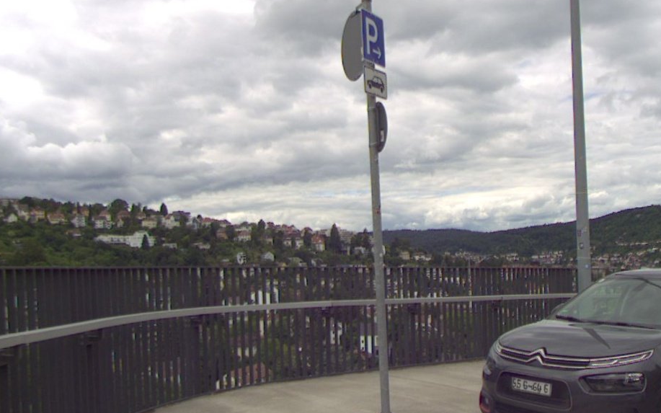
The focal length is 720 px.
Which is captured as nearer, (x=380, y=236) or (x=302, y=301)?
(x=380, y=236)

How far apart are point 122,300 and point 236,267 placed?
1.84 m

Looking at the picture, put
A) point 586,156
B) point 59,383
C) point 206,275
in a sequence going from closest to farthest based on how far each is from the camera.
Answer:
point 59,383, point 206,275, point 586,156

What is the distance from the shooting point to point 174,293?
693cm

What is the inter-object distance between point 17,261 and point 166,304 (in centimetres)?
233

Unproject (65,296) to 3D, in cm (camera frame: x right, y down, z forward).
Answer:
(-198, 65, 534)

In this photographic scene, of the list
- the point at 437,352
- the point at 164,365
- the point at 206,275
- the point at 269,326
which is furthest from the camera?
the point at 437,352

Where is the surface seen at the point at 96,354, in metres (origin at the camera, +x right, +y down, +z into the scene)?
(-1.89, 1.15, 5.75)

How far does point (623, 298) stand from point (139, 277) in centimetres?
489

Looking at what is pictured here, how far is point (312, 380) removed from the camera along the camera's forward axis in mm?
7966

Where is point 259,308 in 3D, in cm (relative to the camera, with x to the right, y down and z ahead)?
(-81, 110, 803)

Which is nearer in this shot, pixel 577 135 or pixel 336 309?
pixel 336 309

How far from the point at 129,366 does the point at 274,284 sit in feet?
7.62

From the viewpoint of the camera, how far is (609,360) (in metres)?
5.17

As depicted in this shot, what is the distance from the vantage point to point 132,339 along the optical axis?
6.32m

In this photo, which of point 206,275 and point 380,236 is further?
point 206,275

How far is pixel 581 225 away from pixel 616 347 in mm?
7196

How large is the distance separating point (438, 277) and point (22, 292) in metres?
6.13

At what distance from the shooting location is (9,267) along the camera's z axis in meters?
4.61

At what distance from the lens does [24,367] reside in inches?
186

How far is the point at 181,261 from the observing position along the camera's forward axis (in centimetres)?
704

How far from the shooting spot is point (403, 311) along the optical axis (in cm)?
944

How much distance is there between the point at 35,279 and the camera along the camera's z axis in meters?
4.93
